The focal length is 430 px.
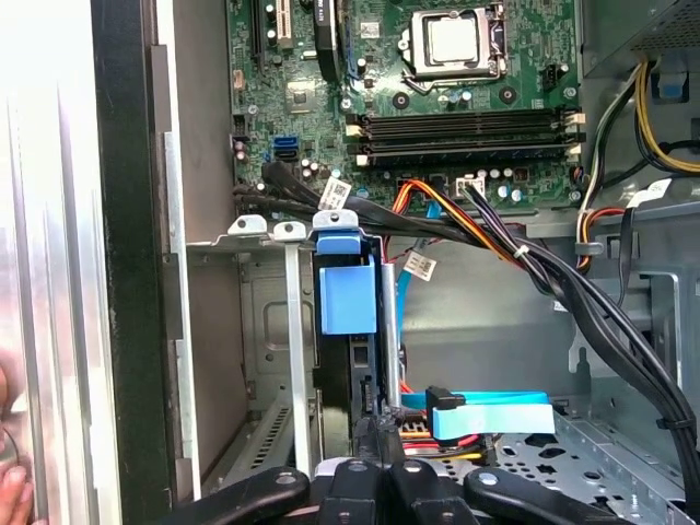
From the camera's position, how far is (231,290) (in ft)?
0.987

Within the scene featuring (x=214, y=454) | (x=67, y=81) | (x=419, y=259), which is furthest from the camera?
(x=67, y=81)

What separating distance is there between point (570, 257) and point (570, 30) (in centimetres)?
16.2

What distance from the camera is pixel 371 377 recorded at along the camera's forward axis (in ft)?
0.572

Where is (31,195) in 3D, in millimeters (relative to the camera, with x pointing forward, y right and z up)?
(330, -246, 56)

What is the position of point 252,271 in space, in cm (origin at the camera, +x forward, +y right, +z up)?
(32.3, -7.3, -0.3)

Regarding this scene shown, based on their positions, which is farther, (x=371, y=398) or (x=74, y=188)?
(x=74, y=188)

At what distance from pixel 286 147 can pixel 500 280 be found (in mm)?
184

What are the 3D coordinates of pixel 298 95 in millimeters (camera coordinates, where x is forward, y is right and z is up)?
(306, -37, 122)

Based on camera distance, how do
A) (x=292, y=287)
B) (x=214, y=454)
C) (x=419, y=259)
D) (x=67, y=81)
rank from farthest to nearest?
(x=67, y=81) > (x=419, y=259) > (x=214, y=454) > (x=292, y=287)

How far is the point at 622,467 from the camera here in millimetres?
220

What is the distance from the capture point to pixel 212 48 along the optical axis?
27.2 centimetres

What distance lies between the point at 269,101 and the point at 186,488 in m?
0.248

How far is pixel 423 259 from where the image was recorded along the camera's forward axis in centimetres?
27.0

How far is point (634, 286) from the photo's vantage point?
309 millimetres

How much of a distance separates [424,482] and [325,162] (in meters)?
0.243

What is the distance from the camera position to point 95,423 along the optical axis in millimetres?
334

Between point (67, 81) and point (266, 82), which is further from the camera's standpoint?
point (67, 81)

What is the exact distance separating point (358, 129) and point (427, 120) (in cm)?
5.0

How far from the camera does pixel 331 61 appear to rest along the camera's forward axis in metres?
0.254

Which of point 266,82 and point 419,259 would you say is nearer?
point 419,259

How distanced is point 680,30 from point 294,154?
245mm

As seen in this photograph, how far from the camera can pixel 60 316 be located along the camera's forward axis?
33.1cm
